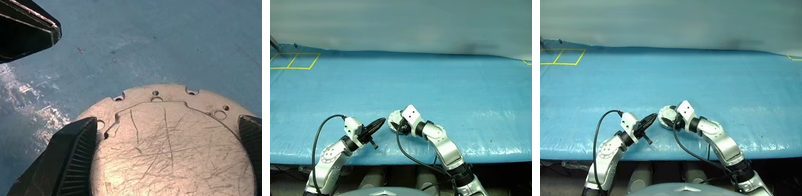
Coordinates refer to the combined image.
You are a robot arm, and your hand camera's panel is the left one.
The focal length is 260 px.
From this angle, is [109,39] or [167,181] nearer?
[167,181]

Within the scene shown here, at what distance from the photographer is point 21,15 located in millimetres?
90

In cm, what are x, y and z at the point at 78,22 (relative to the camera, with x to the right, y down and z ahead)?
(-4.7, -6.7, 23.7)

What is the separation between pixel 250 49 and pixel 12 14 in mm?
190

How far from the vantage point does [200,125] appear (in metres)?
0.099

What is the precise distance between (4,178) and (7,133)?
3.0cm

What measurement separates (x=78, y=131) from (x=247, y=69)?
0.159m

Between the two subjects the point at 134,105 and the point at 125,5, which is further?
the point at 125,5

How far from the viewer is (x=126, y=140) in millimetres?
97

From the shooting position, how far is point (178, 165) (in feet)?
0.290

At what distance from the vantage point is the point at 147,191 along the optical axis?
8.4cm

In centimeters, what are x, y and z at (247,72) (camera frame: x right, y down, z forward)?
(8.9, -2.0, 19.9)

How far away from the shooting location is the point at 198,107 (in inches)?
4.37

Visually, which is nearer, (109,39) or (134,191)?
(134,191)

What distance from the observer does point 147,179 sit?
0.282 feet

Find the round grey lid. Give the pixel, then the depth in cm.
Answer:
(171, 156), 9.0 cm

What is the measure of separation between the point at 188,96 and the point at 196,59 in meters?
0.100

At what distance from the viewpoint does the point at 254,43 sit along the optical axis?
8.78 inches
